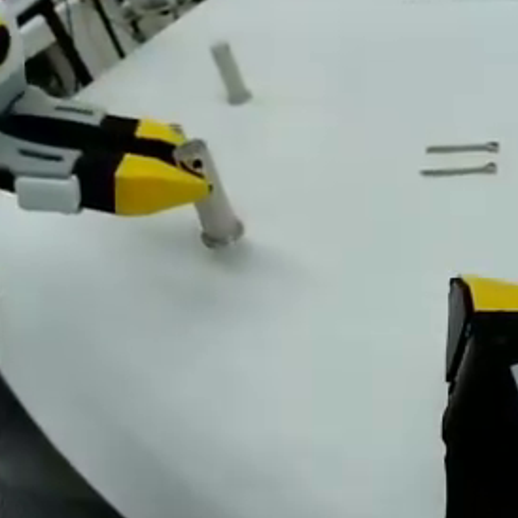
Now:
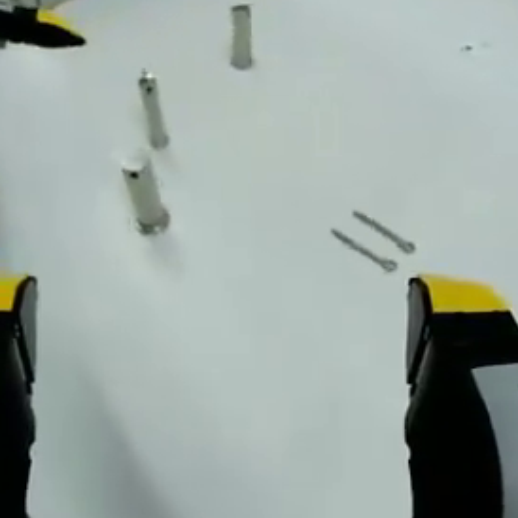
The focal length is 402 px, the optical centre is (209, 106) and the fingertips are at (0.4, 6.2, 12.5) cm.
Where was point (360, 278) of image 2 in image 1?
[462, 195]
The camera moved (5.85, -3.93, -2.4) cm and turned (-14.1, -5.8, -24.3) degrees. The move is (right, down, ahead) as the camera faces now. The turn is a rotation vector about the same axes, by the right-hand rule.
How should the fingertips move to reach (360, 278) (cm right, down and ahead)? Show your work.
Same point in image 1: (462, 195)
Lens distortion: too large to triangulate
Depth: about 22.5 cm
Right of the camera: about 9.5 cm
Down from the camera: about 10.9 cm
Offset = (right, down, depth) - fingertips = (9.5, 10.9, 22.5) - (0.4, 6.2, 12.5) = (9.1, 4.7, 10.0) cm
If I closed now, would that point be between the fingertips? no
